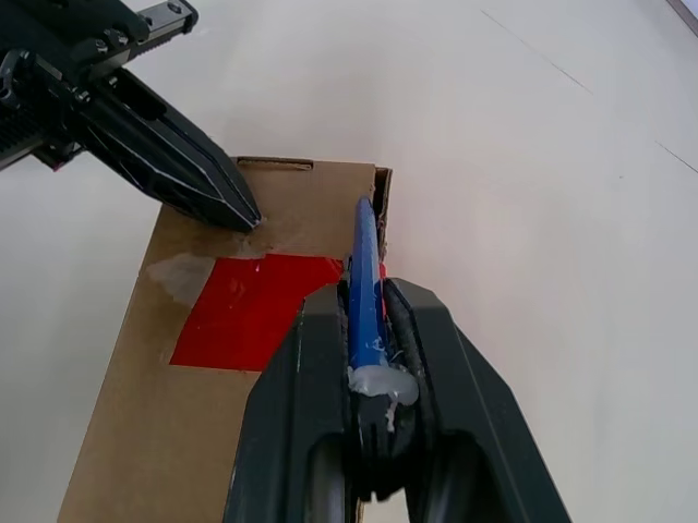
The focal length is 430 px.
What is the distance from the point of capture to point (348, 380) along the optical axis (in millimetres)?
63

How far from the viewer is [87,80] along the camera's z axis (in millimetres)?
131

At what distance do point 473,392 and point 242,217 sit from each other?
0.371ft

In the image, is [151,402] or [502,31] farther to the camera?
[502,31]

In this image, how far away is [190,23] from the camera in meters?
0.165

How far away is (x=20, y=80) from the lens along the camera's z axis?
0.126m

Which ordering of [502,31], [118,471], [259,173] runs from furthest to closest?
[502,31] → [259,173] → [118,471]

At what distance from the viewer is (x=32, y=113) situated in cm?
13.4

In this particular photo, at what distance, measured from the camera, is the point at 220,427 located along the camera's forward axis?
0.398 ft

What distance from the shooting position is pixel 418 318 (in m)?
0.072

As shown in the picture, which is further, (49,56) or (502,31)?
(502,31)

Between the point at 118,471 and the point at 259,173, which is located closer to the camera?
the point at 118,471

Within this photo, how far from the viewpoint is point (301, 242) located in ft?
0.507

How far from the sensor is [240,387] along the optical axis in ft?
0.417

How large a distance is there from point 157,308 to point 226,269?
26 mm

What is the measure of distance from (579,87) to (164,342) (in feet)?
0.970

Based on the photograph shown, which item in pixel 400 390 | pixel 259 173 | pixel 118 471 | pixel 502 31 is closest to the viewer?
pixel 400 390

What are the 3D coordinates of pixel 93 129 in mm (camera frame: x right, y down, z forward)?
(-79, -42, 136)

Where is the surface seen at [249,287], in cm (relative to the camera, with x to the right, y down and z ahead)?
(-3.2, 0.9, 14.6)

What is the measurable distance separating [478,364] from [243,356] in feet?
0.281

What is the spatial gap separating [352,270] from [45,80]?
0.361ft

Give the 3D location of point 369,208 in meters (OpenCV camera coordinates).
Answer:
(0.008, -0.017, 0.138)

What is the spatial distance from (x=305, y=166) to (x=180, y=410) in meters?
0.098
